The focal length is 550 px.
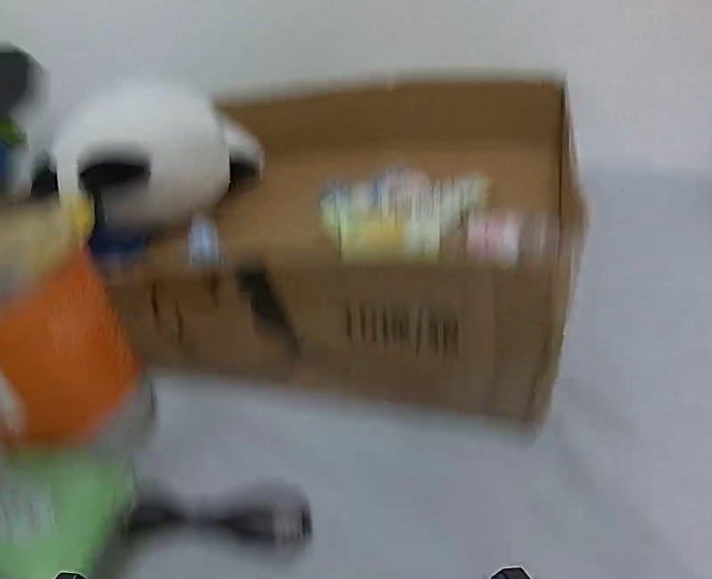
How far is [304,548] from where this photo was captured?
179 mm

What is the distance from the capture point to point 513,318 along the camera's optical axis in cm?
18.3

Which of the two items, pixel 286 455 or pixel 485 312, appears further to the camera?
pixel 286 455

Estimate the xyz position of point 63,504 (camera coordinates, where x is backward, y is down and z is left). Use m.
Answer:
(-0.176, 0.079, 0.113)

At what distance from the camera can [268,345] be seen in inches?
9.37

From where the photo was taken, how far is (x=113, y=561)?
181mm

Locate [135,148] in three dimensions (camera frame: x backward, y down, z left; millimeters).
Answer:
(-356, -106, 150)

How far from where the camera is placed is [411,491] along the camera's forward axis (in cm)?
19.4

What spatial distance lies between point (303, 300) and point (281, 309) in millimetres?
13

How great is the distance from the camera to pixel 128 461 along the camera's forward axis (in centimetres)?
22.3

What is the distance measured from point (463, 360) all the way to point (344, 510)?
7.3cm

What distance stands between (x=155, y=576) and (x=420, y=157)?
375mm

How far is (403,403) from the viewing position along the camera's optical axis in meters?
0.229

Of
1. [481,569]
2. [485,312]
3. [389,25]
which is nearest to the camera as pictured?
[481,569]

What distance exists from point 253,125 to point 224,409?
12.84 inches

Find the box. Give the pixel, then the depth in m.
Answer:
(374, 334), 0.212 m

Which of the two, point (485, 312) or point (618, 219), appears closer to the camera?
point (485, 312)

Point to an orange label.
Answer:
(39, 334)

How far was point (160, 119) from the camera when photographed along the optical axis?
0.384 m
